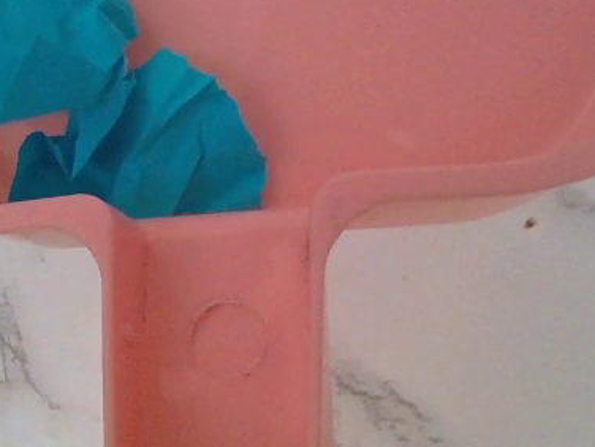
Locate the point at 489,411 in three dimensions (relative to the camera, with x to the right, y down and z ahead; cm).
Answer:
(4.9, 4.9, 16.5)

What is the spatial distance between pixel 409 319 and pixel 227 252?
11.4 centimetres

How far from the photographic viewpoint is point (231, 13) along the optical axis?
0.112 m

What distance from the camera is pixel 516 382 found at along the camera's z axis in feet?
0.548

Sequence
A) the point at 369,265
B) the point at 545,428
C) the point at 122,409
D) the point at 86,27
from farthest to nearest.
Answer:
the point at 369,265 > the point at 545,428 > the point at 86,27 > the point at 122,409

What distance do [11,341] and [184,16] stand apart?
0.131 meters

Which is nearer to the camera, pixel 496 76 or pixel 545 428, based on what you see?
pixel 496 76

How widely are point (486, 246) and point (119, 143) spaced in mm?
116

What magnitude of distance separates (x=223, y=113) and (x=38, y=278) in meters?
0.125

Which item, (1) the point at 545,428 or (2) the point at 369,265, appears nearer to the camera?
(1) the point at 545,428

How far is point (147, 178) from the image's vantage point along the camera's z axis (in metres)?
0.103

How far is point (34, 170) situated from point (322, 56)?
53 mm

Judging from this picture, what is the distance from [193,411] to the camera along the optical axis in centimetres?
7.0

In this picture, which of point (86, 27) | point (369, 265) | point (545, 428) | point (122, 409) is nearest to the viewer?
point (122, 409)

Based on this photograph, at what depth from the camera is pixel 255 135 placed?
110mm

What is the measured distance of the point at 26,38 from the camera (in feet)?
0.294

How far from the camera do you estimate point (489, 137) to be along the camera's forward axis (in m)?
0.104

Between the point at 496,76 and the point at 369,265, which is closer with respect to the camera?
the point at 496,76

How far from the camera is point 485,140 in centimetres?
10.4

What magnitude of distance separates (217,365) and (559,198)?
14.3cm

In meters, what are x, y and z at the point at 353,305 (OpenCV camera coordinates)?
(0.016, 0.024, 0.181)

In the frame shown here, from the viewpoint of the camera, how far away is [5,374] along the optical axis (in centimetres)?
18.7

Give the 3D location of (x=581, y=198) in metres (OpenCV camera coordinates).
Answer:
(0.079, -0.007, 0.185)
